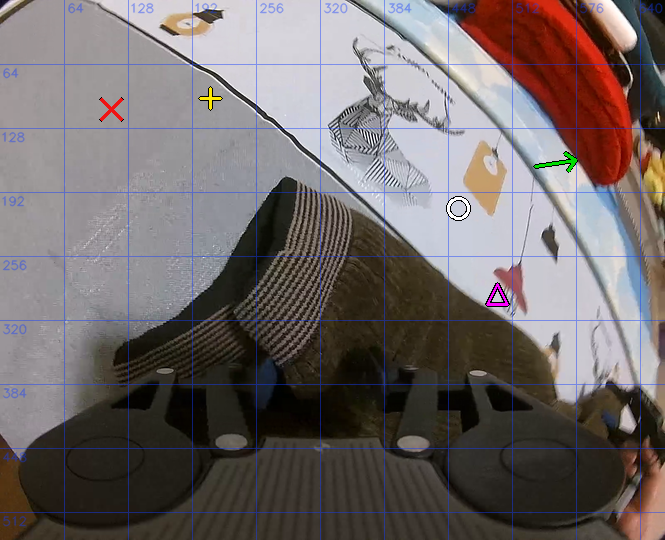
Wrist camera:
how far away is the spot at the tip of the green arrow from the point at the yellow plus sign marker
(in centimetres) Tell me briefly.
Roughly 80.7cm in a straight line.
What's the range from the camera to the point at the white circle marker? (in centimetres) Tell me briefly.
Depth: 32.0cm.
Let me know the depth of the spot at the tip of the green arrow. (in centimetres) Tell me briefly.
Roughly 54.6cm.
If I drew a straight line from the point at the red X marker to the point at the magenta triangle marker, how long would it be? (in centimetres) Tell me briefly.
Straight line: 43.9cm.
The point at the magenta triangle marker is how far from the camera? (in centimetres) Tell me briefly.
Close to 31.7cm.
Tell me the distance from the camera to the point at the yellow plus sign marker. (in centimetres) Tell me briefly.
23.0cm from the camera.
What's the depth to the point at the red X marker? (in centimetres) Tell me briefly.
Looks like 19.0cm.
